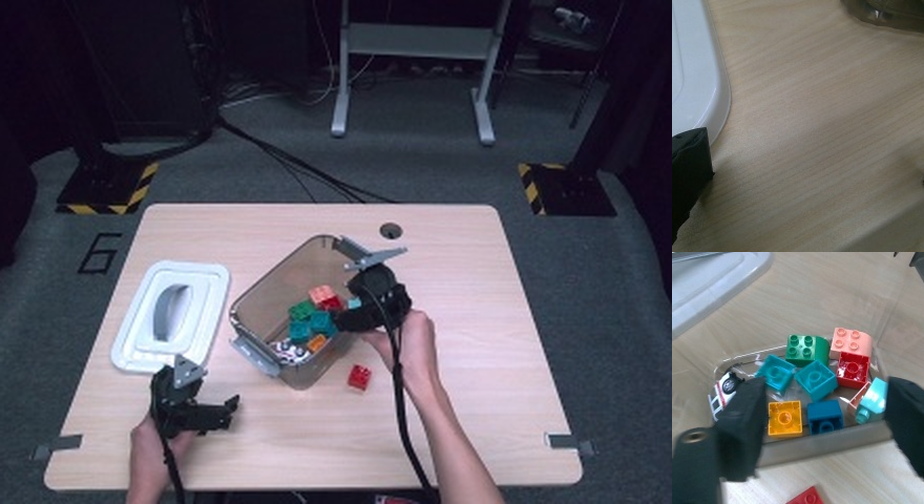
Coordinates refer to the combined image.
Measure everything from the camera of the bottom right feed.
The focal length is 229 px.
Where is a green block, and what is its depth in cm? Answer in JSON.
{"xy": [805, 350], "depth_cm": 25.1}
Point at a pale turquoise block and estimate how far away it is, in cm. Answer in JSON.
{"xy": [873, 400], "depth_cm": 19.3}
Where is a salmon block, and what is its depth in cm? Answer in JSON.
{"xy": [852, 341], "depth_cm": 25.7}
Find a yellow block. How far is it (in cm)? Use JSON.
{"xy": [786, 419], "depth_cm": 22.2}
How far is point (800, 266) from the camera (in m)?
0.34
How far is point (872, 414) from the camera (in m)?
0.19
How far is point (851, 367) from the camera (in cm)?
24.5
